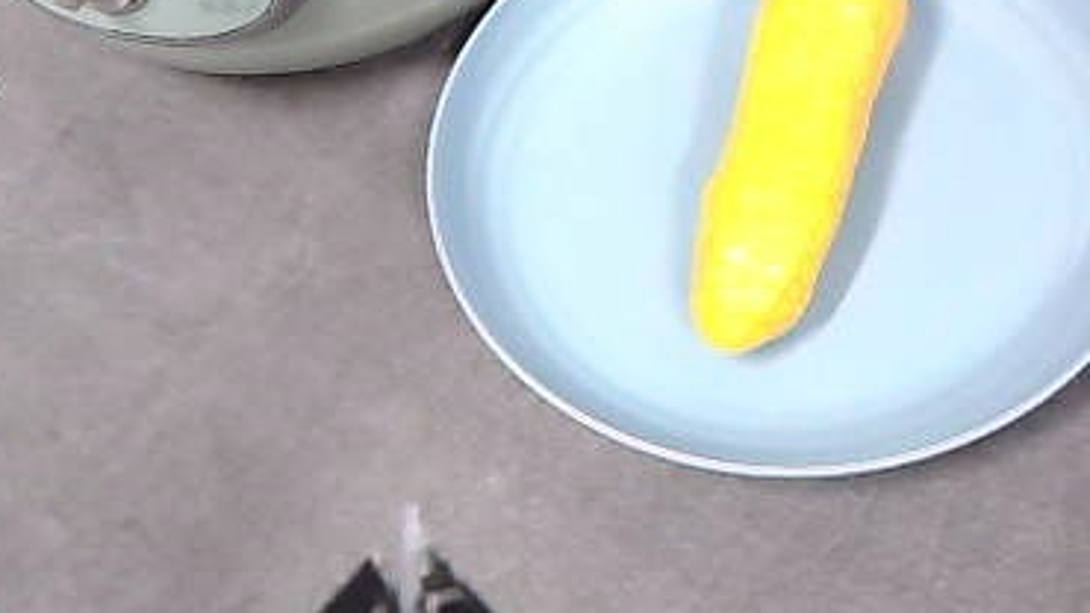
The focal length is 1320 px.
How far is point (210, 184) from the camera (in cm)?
43.8
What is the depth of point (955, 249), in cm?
36.6
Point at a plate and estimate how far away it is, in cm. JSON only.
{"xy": [994, 254], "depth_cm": 36.2}
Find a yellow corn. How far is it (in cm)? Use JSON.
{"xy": [832, 19], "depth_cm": 36.4}
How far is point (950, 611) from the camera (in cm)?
32.8
